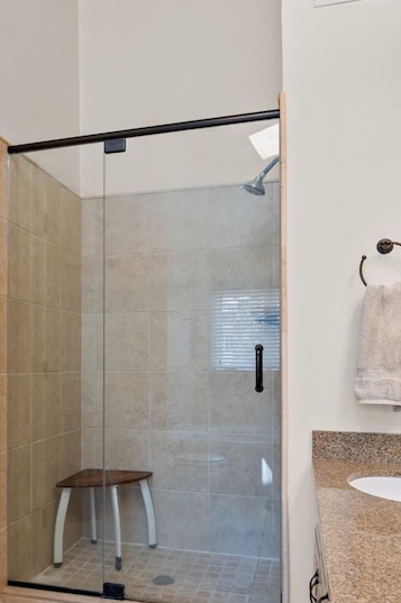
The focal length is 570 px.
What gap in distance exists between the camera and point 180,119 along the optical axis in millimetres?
3264

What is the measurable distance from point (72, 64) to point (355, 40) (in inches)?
68.2

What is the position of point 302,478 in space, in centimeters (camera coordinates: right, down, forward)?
(37, 66, 207)

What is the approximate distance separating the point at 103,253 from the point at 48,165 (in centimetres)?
49

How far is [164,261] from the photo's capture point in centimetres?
283

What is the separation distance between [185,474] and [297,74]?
1794mm

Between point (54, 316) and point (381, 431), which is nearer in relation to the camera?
point (381, 431)

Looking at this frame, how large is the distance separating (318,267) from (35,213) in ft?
4.50

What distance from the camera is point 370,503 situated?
1.39 meters

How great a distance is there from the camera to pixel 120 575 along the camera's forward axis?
238 centimetres

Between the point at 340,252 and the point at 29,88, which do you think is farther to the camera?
the point at 29,88

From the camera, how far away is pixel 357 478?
174 centimetres

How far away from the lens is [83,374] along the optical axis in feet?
9.15

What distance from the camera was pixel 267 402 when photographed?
256cm

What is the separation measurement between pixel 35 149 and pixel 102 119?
0.89 meters

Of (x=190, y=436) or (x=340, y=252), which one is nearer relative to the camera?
(x=340, y=252)

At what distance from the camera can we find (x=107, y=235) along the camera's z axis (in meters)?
2.87

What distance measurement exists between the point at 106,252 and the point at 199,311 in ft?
1.83

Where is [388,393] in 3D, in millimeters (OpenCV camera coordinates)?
(623, 316, 1957)

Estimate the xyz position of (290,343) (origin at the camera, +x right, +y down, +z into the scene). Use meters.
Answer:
(0.33, 0.16, 2.15)

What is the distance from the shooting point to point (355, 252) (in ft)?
7.02
